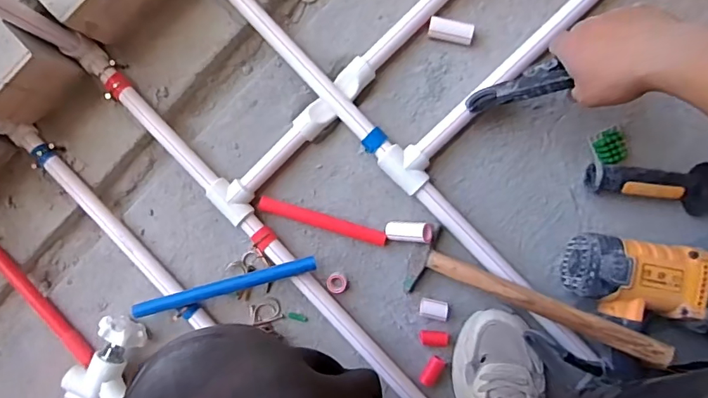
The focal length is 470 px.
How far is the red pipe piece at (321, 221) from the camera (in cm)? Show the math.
Opposite edges: (256, 202), (387, 240)
Physical size parallel to the image plane ≈ 19.2 cm
Size in pixels = sqrt((387 - 256)^2 + (240 - 202)^2) = 136 px
Distance = focal length * physical size / size in pixels = 470 * 19.2 / 136 = 66.4 cm
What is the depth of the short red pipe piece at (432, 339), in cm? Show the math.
Opposite edges: (418, 337), (450, 340)
Physical size parallel to the image plane ≈ 4.4 cm
Size in pixels = sqrt((450 - 418)^2 + (340 - 337)^2) = 32 px
Distance = focal length * physical size / size in pixels = 470 * 4.4 / 32 = 64.6 cm
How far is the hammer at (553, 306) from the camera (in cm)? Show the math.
Opposite edges: (409, 259), (674, 351)
Physical size parallel to the image plane ≈ 35.6 cm
Size in pixels = sqrt((674 - 409)^2 + (351 - 259)^2) = 281 px
Distance = focal length * physical size / size in pixels = 470 * 35.6 / 281 = 59.5 cm
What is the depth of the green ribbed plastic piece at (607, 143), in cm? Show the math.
Opposite edges: (611, 127), (611, 165)
Physical size parallel to the image plane ≈ 5.0 cm
Size in pixels = 165 - 127 = 38 px
Distance = focal length * physical size / size in pixels = 470 * 5.0 / 38 = 61.8 cm
